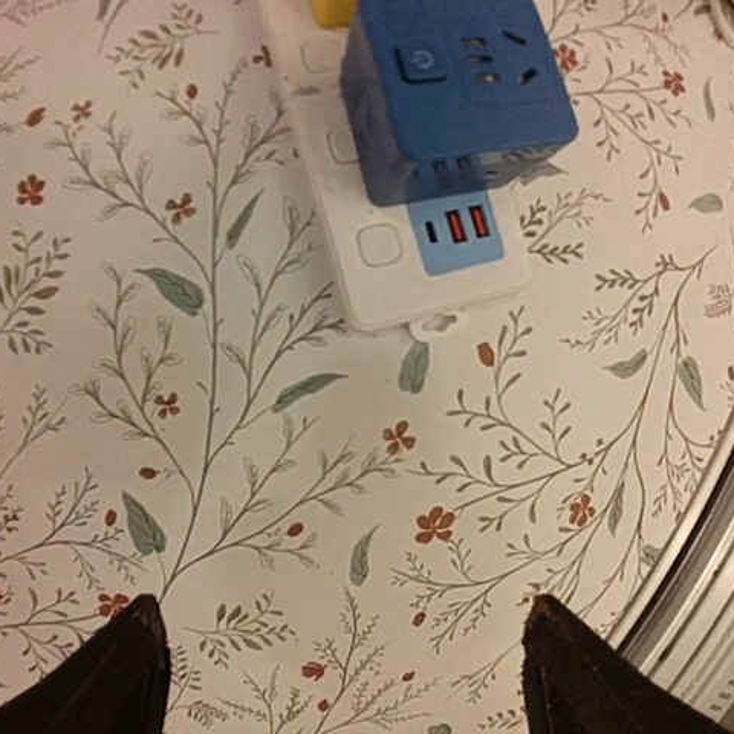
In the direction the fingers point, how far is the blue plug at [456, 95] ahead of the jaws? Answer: 0.091 m along the approach axis.
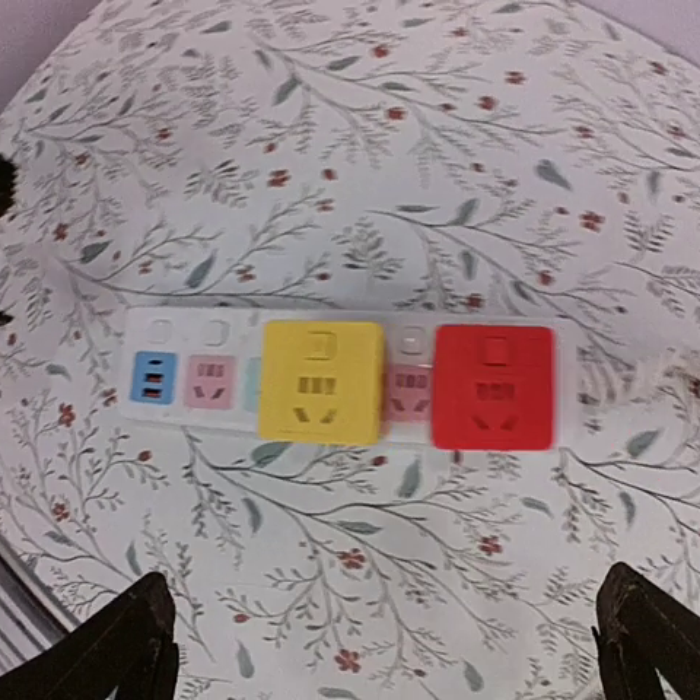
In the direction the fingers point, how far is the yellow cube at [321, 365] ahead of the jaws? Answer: 0.148 m along the approach axis.
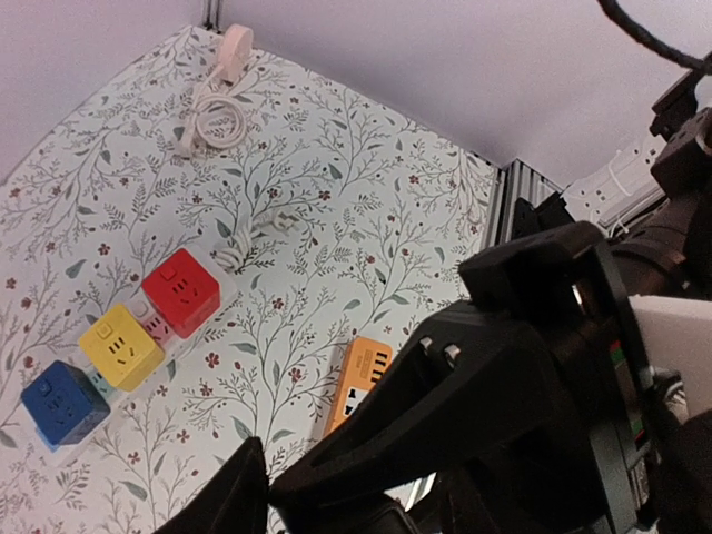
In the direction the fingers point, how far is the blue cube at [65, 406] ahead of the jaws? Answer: 0.112 m along the approach axis.
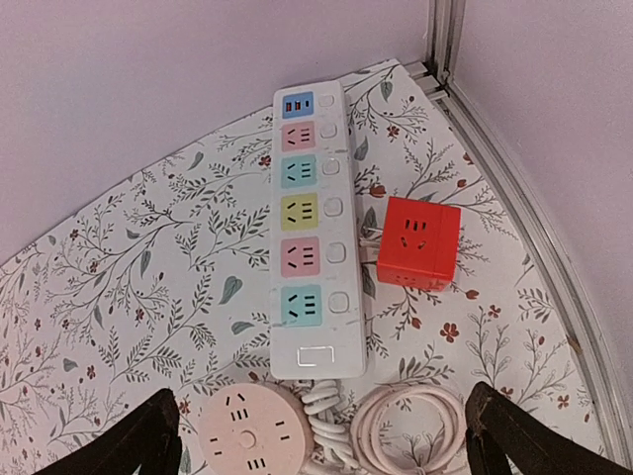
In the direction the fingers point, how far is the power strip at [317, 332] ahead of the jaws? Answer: 0.144 m along the approach axis.
